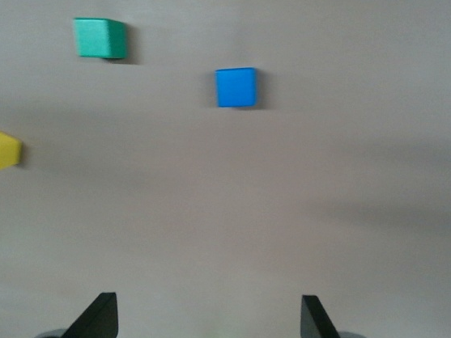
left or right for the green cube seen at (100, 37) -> left
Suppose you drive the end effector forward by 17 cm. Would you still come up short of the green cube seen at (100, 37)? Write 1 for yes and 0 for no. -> 1
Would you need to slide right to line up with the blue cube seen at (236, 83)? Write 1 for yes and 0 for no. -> 1
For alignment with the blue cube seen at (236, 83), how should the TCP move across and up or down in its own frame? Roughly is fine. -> right by 2 cm and up by 17 cm
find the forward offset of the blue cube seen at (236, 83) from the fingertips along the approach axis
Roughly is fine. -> 28 cm
